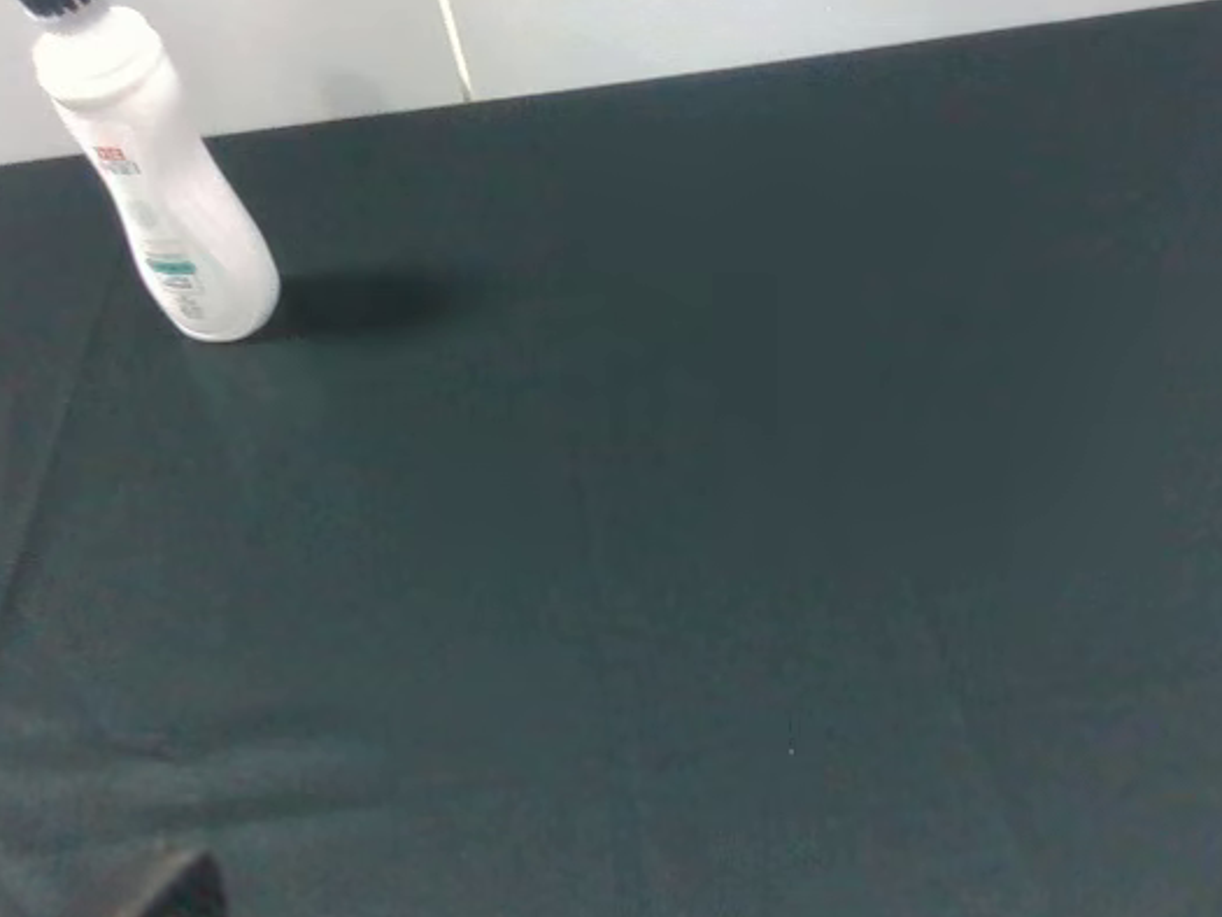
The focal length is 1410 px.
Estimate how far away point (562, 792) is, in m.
0.424
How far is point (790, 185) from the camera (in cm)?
60.4
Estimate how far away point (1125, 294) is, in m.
0.548
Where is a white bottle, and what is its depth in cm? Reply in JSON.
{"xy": [203, 254], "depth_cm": 52.6}
